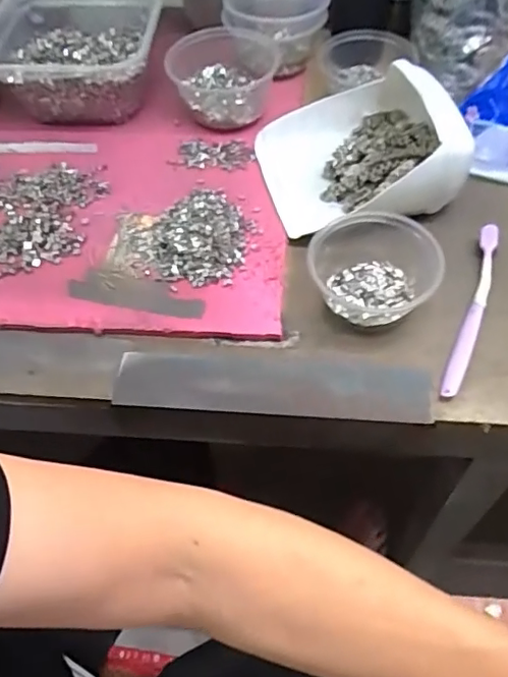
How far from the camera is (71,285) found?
515 mm

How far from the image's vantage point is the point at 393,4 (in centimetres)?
71.2

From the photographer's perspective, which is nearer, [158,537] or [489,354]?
[158,537]

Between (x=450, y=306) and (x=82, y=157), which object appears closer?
(x=450, y=306)

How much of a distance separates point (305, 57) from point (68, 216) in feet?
1.070

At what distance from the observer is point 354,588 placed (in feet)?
0.906

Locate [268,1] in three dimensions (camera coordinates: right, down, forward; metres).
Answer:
(0.018, -0.393, 0.698)

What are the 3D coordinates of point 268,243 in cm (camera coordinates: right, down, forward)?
(1.3, -8.6, 53.3)

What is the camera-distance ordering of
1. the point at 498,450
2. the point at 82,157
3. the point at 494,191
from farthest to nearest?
the point at 82,157 → the point at 494,191 → the point at 498,450

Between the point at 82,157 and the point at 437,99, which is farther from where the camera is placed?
the point at 82,157

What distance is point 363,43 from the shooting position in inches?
26.19

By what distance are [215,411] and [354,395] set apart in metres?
0.109

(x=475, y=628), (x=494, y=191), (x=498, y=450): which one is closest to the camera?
(x=475, y=628)

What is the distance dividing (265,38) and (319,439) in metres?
0.447

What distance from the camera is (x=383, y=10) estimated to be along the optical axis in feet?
2.346

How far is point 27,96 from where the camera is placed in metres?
0.613

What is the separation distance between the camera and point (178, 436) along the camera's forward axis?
492 millimetres

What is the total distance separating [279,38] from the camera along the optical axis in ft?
2.122

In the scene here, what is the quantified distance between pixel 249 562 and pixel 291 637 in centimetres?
4.2

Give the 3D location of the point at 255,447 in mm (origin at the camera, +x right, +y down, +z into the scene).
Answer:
(1, 96, 503)

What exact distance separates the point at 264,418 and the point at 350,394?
7.0cm

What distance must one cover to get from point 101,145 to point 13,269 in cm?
18.5

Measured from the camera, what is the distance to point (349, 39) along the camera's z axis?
654 mm
